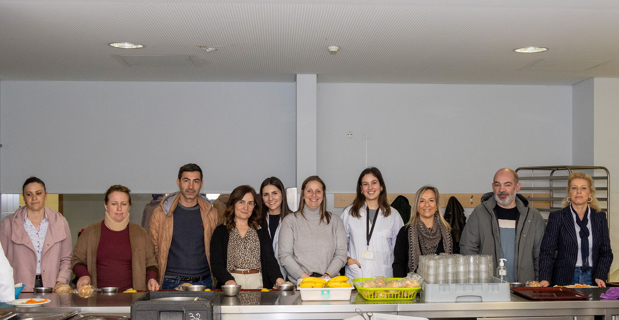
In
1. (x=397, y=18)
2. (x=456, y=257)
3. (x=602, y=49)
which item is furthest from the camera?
(x=602, y=49)

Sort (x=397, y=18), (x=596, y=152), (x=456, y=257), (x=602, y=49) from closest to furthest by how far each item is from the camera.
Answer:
(x=456, y=257) < (x=397, y=18) < (x=602, y=49) < (x=596, y=152)

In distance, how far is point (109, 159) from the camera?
17.7 feet

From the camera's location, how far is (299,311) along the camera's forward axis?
2.36 meters

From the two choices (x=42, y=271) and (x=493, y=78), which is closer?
(x=42, y=271)

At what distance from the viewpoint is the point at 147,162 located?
5430mm

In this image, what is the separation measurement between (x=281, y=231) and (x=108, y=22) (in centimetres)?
192

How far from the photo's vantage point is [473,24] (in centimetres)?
350

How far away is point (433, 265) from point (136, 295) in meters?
1.59

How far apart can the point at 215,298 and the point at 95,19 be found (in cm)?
223

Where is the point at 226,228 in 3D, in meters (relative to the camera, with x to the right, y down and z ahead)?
(-0.58, 0.48, 3.38)

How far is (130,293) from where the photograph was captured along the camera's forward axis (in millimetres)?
2650

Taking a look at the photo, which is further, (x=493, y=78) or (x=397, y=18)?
(x=493, y=78)

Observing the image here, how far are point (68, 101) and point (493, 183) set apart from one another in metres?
4.52

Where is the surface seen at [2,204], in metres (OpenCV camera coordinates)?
(-3.37, 0.49, 5.31)

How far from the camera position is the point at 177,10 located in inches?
127

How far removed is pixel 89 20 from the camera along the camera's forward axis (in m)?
3.39

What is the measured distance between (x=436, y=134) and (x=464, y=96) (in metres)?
0.56

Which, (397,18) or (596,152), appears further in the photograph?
(596,152)

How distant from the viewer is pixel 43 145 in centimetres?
537

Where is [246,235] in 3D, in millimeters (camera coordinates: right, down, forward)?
(-441, 524, 3363)

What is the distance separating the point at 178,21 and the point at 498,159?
3.98 m

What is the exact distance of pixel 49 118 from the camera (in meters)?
5.38
